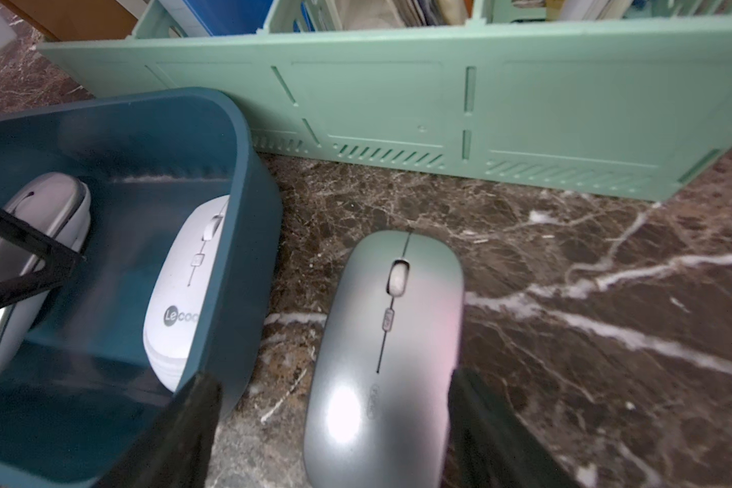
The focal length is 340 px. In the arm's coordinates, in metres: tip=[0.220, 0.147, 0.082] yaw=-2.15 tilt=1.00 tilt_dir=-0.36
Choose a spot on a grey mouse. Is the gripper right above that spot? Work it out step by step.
Grey mouse: pixel (394, 322)
Where the gripper would land: (369, 393)
Gap right in the picture ≈ 0.012 m
Gap up in the picture ≈ 0.025 m
Picture right, in the arm's axes = (cos(yaw), sin(yaw)) = (cos(-2.15), sin(-2.15)) = (-0.547, -0.837)
Picture up, in the arm's axes = (-sin(yaw), cos(yaw)) = (0.837, -0.547)
Move = gap right · picture right + gap up · picture up = 0.012 · (-0.547, -0.837) + 0.025 · (0.837, -0.547) = (0.014, -0.024) m
Target = tip + move = (0.220, 0.147) + (0.014, -0.024) = (0.234, 0.123) m
Distance to move = √(0.014² + (-0.024)²) = 0.028 m
Lined up (within 0.02 m)? 0.028 ≥ 0.02, so no
